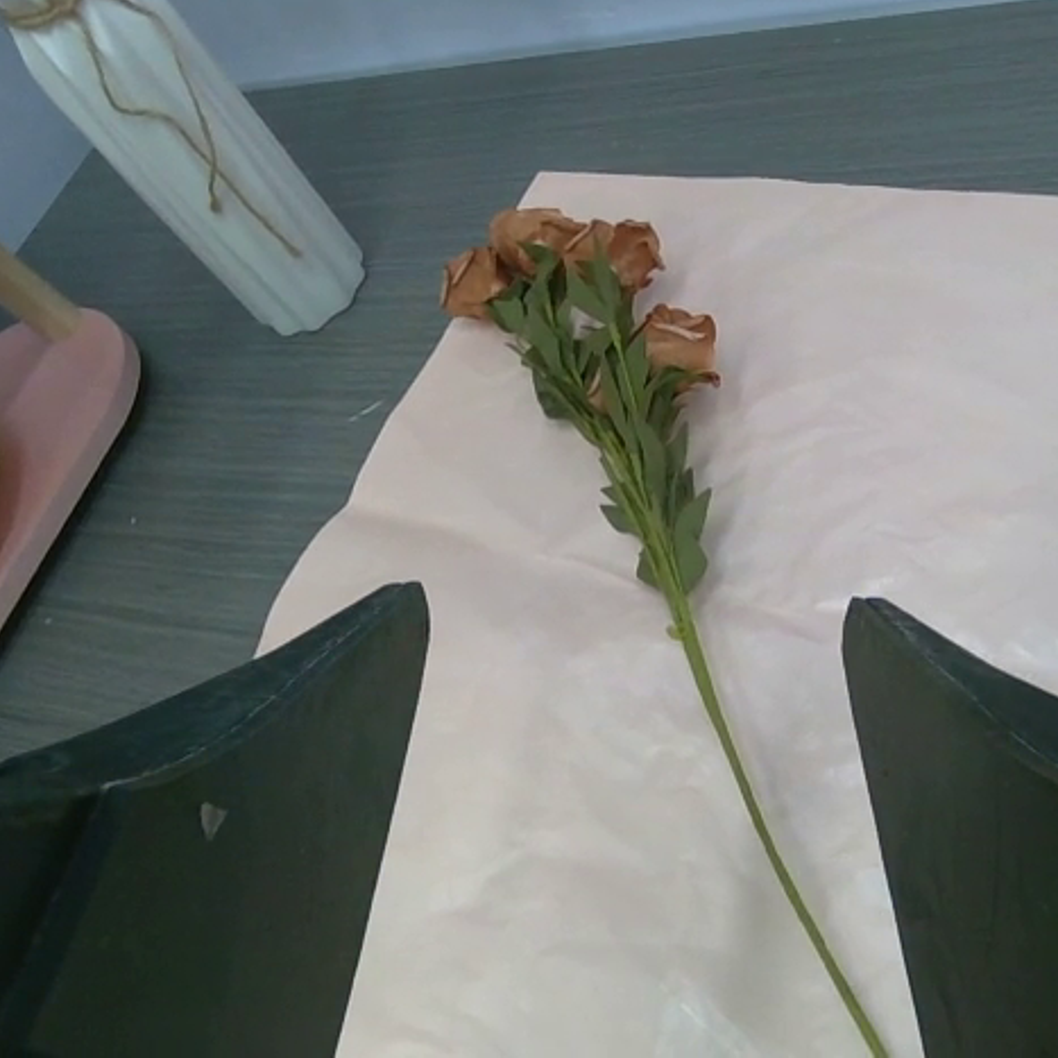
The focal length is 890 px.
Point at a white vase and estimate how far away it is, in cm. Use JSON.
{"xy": [272, 243], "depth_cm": 51.7}
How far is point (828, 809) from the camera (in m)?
0.338
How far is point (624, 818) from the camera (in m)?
0.359
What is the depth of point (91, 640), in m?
0.492
